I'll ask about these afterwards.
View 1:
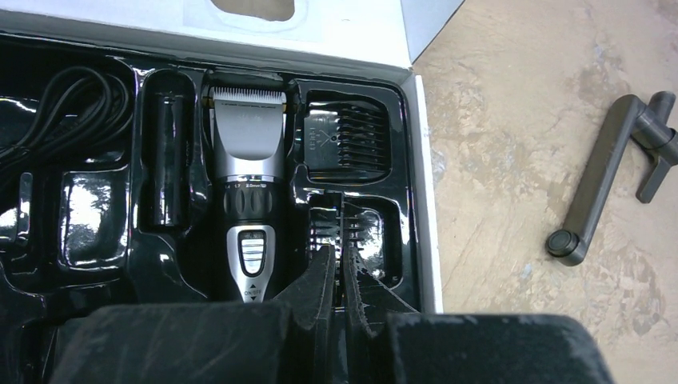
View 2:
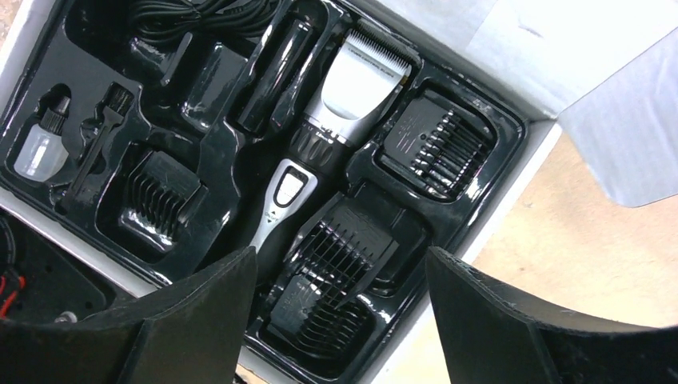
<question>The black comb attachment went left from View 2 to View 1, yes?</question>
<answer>No.</answer>
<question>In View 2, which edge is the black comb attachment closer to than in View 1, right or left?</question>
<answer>Left.</answer>
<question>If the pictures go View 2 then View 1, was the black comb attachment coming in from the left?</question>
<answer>Yes.</answer>
